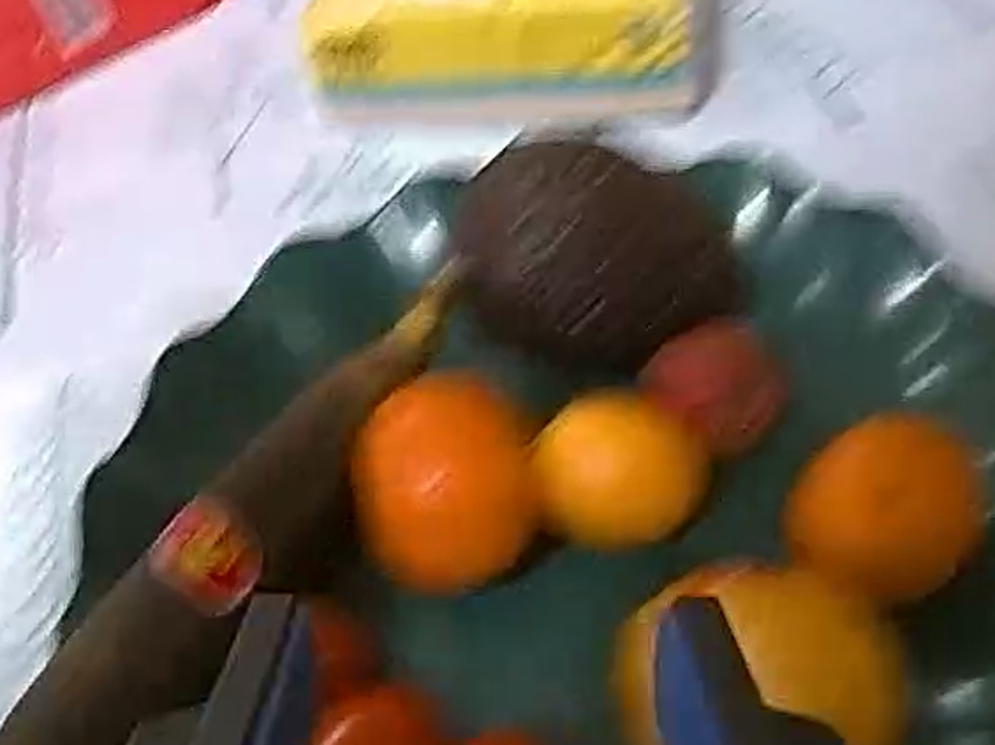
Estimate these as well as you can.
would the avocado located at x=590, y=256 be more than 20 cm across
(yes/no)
no
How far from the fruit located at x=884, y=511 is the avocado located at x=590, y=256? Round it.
9 cm
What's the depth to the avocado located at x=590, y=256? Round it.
25 cm
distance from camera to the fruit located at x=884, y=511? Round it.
20 cm
